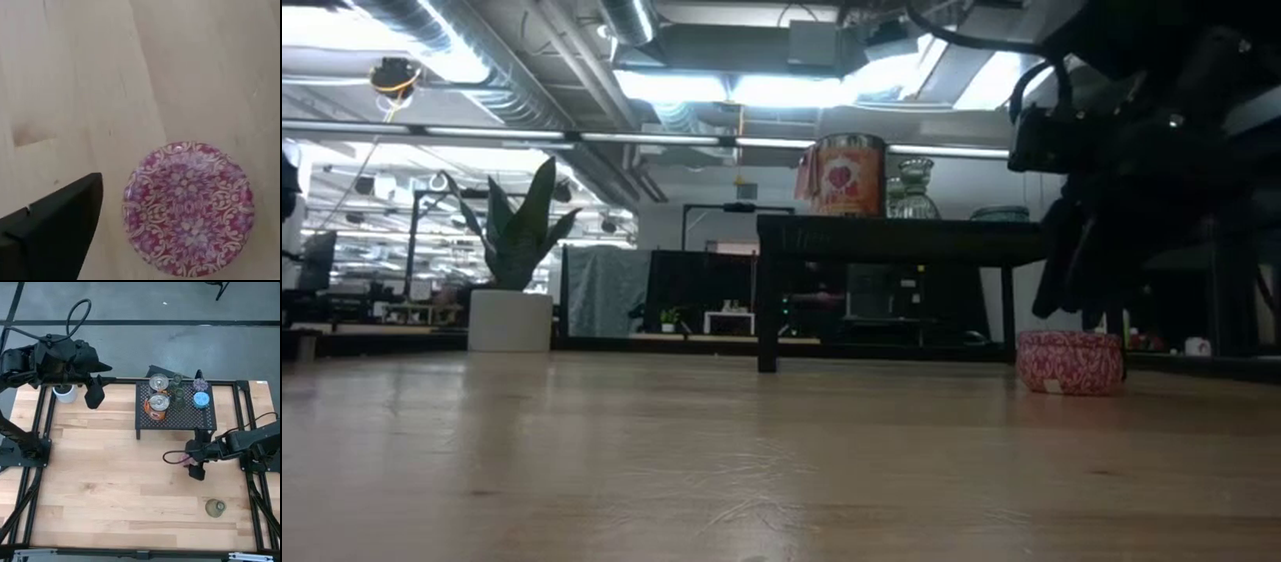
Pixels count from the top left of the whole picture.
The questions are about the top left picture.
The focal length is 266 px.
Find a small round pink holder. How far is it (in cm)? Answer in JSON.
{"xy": [189, 209], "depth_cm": 12.3}
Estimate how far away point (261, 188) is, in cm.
16.2
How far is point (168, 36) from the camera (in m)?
0.181
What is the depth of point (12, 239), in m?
0.058
